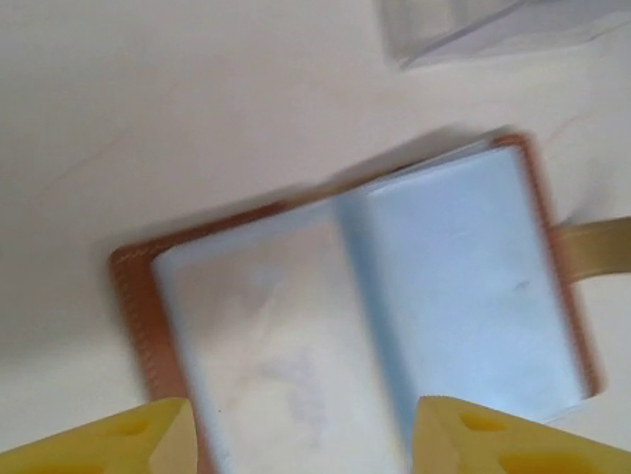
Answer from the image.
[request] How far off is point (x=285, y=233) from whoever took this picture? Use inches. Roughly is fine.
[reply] It's 7 in away.
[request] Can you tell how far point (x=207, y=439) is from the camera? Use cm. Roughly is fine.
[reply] 17 cm, roughly.
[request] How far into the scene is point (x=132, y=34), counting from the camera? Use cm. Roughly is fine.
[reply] The camera is 17 cm from point (x=132, y=34).
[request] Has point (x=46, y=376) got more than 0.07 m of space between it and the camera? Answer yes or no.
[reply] yes
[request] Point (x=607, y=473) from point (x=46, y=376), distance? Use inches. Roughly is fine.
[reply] Close to 6 in.
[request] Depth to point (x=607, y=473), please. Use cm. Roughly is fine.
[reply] Depth: 7 cm.
